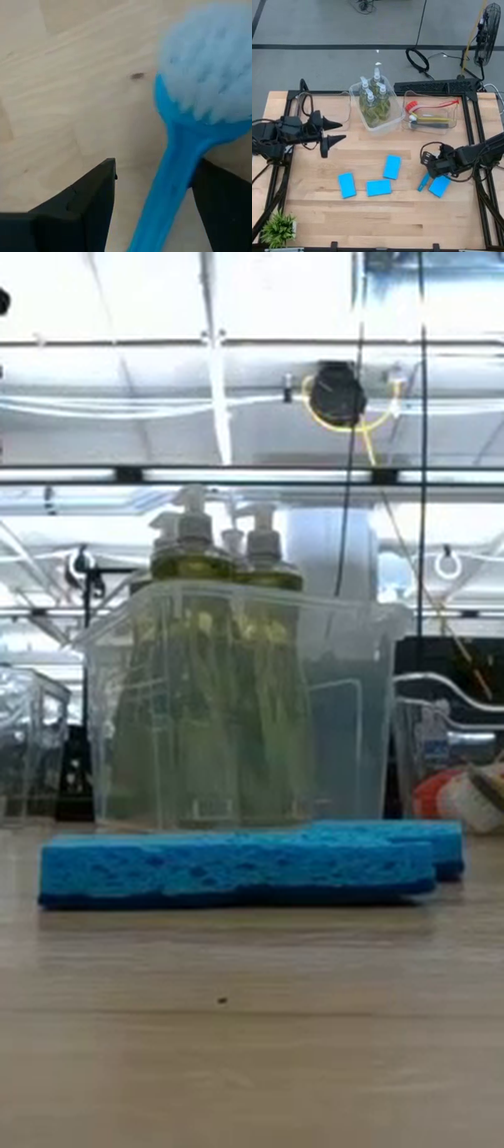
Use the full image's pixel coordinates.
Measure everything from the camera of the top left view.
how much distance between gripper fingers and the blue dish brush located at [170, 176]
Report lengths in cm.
1.3 centimeters
